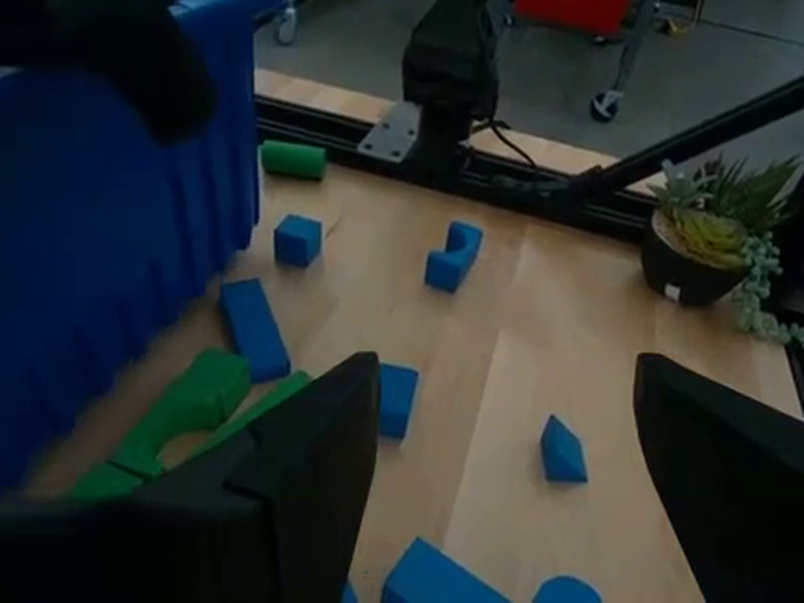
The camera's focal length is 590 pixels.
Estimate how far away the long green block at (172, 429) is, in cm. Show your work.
Physical size ≈ 8.9 cm
Edges: (134, 471), (240, 357)
Size in pixels = √((240 − 134)² + (471 − 357)²) = 156 px
Distance = focal length × physical size / size in pixels = 590 × 8.9 / 156 = 33.7 cm
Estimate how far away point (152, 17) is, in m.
0.173
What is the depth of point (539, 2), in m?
2.553
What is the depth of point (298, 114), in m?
0.658
